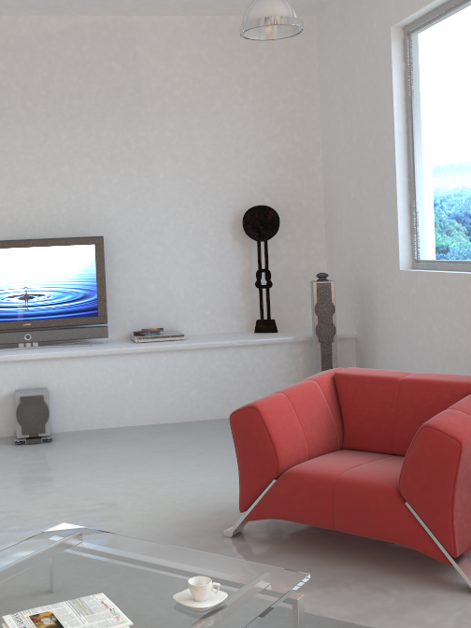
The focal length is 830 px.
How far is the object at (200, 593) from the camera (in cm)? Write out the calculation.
Edges: (173, 595), (227, 595)
Actual span ≈ 17.9 cm
Span in the image = 227 − 173 = 54 px
Depth = focal length × actual span ÷ span in the image = 830 × 17.9 ÷ 54 = 275.1 cm
